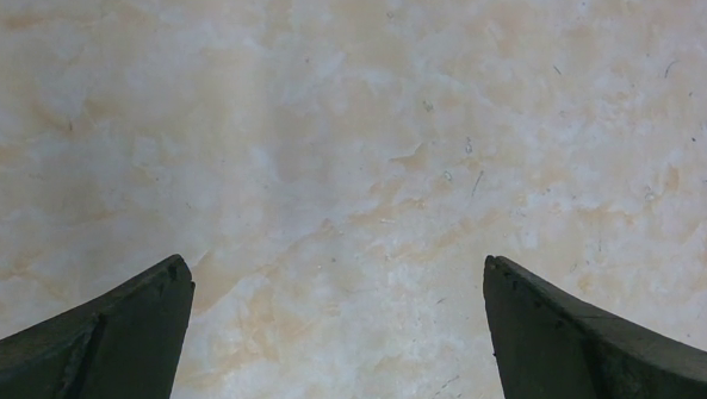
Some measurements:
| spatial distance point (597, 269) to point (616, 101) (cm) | 12.3 |
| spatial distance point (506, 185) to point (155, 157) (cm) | 22.3 |
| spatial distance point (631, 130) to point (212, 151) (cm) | 30.0 |
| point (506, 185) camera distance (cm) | 34.9 |
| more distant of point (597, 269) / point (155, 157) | point (597, 269) |
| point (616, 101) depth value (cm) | 38.1 |
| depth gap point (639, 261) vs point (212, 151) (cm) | 9.1 |
